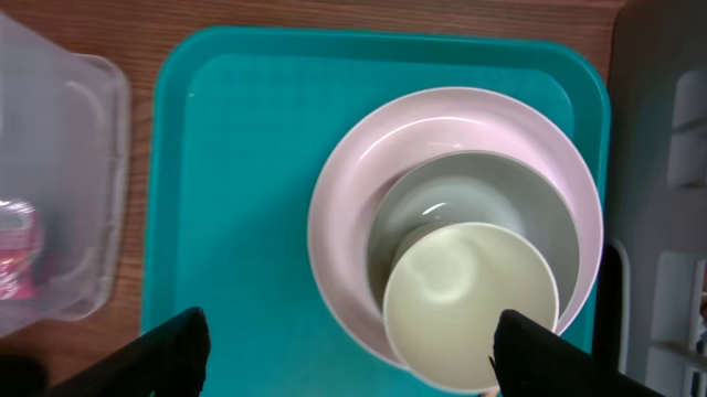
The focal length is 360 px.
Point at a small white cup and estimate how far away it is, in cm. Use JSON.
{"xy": [472, 271], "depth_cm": 24.0}
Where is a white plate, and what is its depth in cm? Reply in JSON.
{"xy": [438, 121], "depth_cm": 23.4}
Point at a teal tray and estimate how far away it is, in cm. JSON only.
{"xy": [266, 93], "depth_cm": 25.2}
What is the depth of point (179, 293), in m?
0.258
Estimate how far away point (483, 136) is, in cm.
23.4
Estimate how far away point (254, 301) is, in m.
0.255
